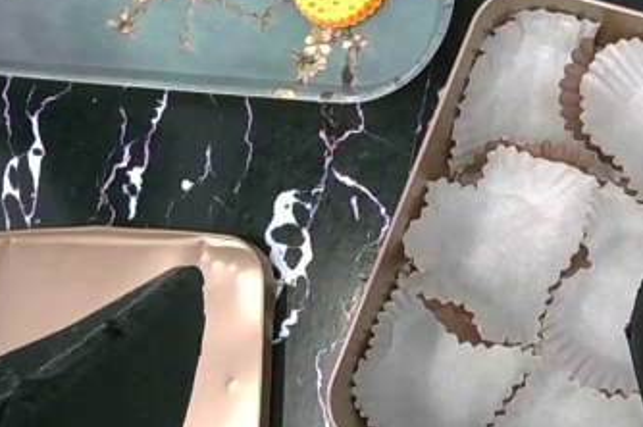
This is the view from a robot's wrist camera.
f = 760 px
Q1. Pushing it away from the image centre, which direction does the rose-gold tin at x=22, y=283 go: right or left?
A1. left

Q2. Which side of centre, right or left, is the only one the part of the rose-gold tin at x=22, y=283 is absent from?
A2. right

